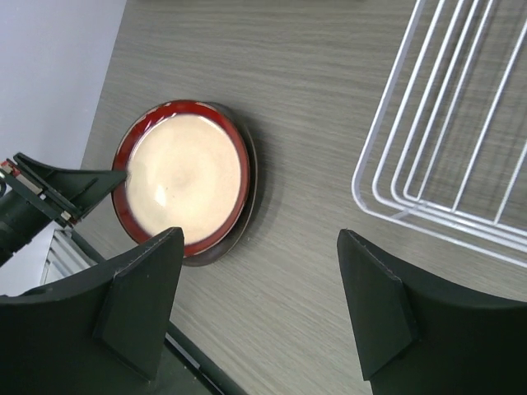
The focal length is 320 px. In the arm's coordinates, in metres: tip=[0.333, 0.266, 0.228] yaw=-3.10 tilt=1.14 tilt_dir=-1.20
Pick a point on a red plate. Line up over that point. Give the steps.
Red plate: pixel (178, 107)
Where the gripper would land: (381, 243)
Error right in the image: about -0.233 m
Error up in the image: about 0.175 m
Image right, in the arm's axes = (cos(yaw), sin(yaw)) = (cos(-3.10), sin(-3.10)) = (-0.999, -0.042)
Image up, in the arm's axes = (-sin(yaw), cos(yaw)) = (0.042, -0.999)
Move = error right * image right + error up * image up = -0.233 * (-0.999, -0.042) + 0.175 * (0.042, -0.999) = (0.240, -0.165) m
Goal = tip + move = (0.333, 0.266) + (0.240, -0.165) = (0.573, 0.101) m
Distance to move = sqrt(0.240^2 + (-0.165)^2) = 0.291 m
Lined up before moving (within 0.02 m)? 0.291 >= 0.02, so no
